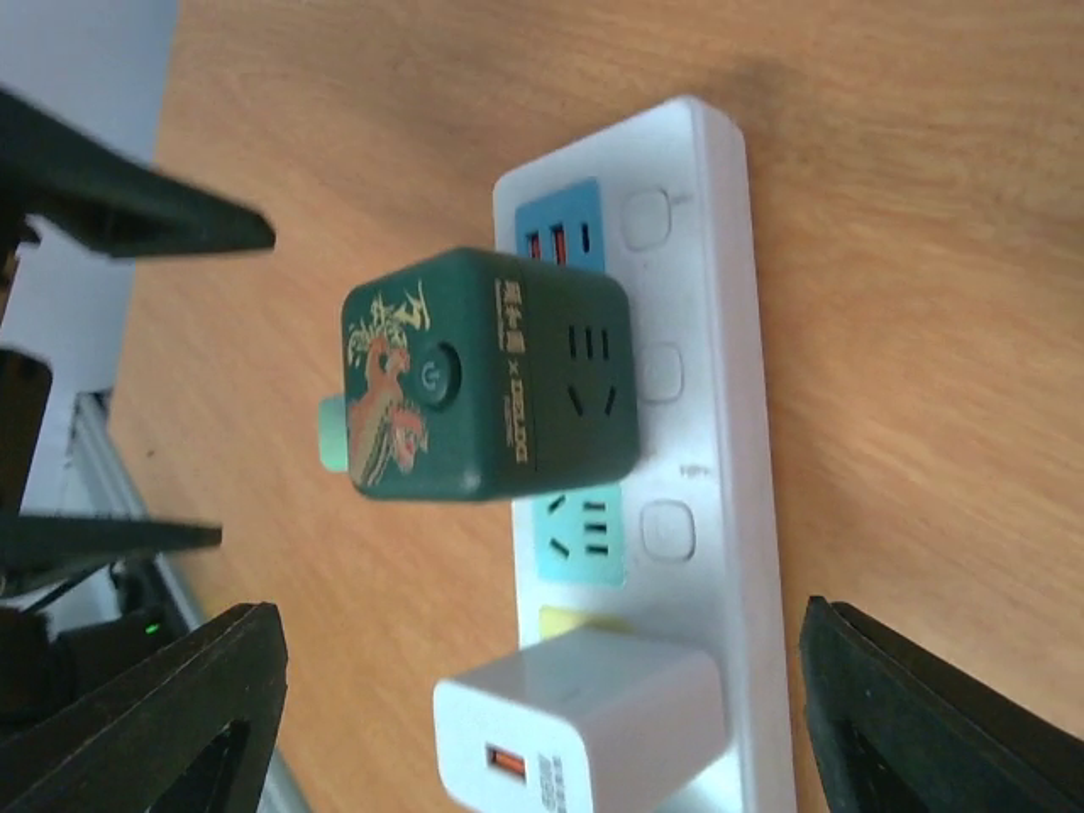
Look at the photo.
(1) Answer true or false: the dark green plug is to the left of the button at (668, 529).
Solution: true
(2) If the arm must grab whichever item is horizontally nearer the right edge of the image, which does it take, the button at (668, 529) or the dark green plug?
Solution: the button
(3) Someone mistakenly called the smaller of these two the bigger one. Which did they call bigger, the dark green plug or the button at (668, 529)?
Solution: the button
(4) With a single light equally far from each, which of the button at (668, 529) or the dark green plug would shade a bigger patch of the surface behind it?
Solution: the dark green plug
